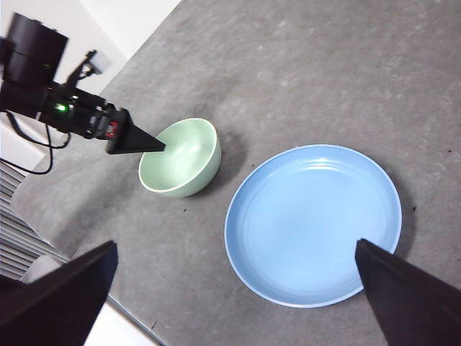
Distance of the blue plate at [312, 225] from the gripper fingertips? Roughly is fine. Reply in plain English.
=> Straight-line range from the fingertips to the blue plate at [312, 225]: 0.27 meters.
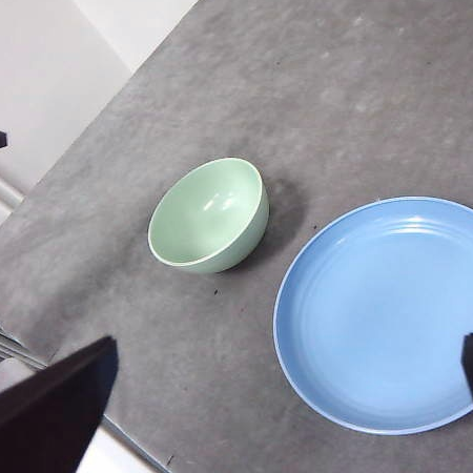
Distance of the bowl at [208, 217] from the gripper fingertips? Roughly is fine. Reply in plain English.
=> Straight-line range from the fingertips to the bowl at [208, 217]: 0.44 meters.
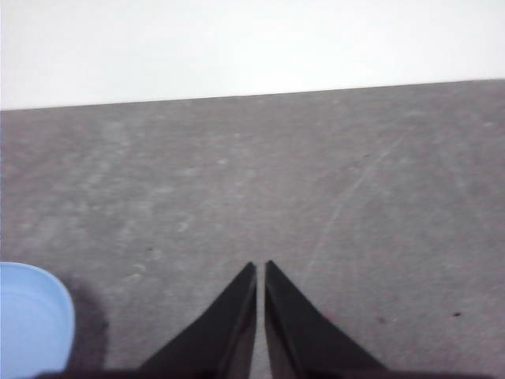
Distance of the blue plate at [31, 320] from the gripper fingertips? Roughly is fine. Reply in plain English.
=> Straight-line range from the fingertips to the blue plate at [31, 320]: 0.23 meters.
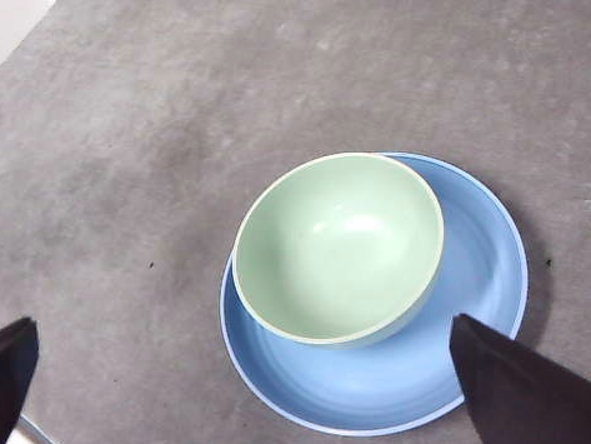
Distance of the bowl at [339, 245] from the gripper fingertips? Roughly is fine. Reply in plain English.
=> Straight-line range from the fingertips to the bowl at [339, 245]: 0.29 meters.
